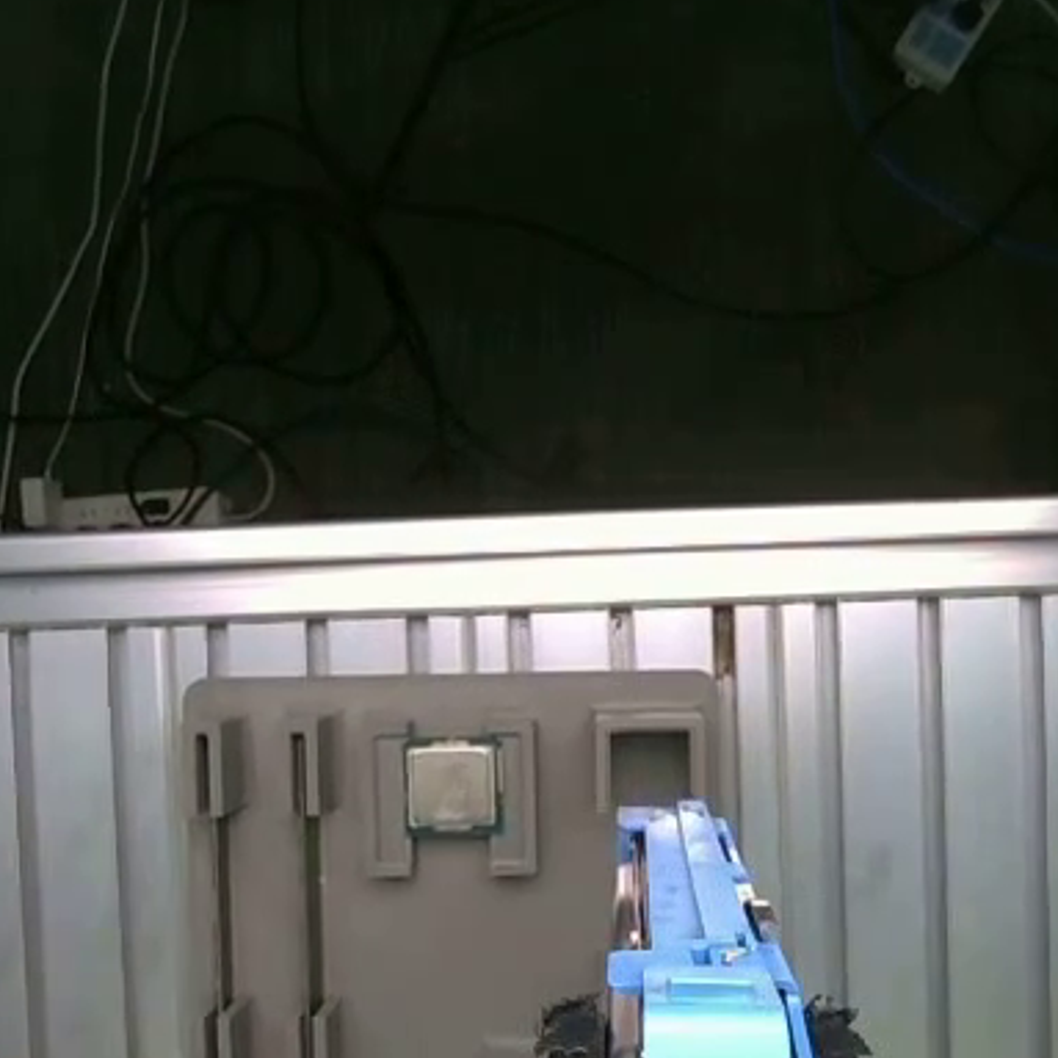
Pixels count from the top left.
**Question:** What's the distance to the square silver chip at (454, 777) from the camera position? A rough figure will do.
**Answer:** The camera is 0.41m from the square silver chip at (454, 777).

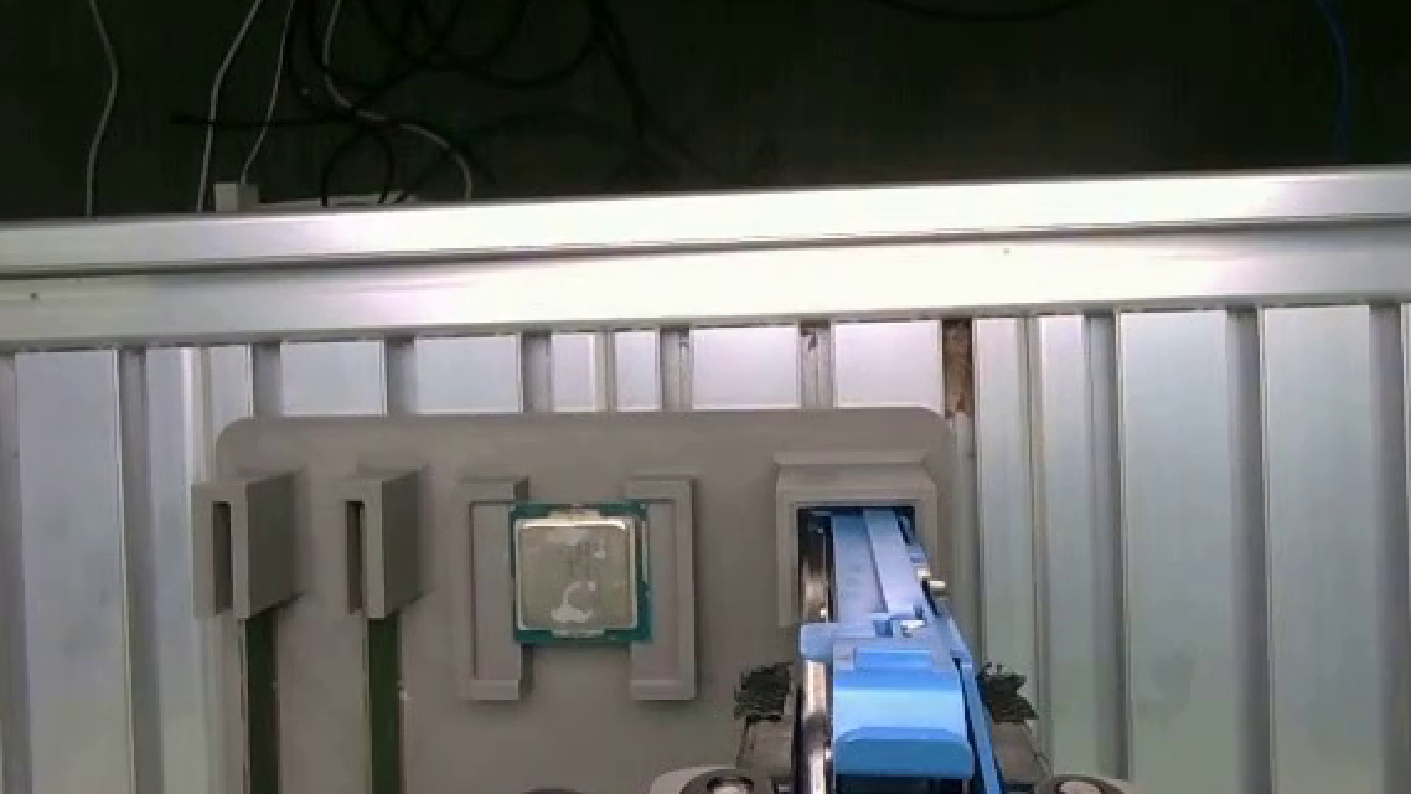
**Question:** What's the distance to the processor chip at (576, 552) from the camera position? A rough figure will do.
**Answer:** The camera is 0.26m from the processor chip at (576, 552).

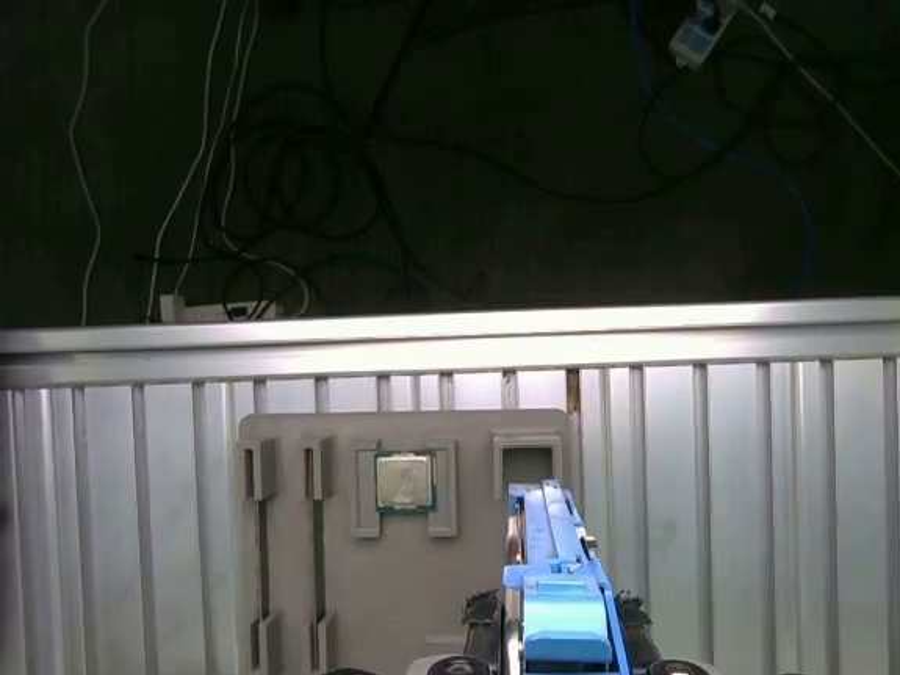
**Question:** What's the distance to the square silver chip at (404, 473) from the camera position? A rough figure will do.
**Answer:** The camera is 0.37m from the square silver chip at (404, 473).

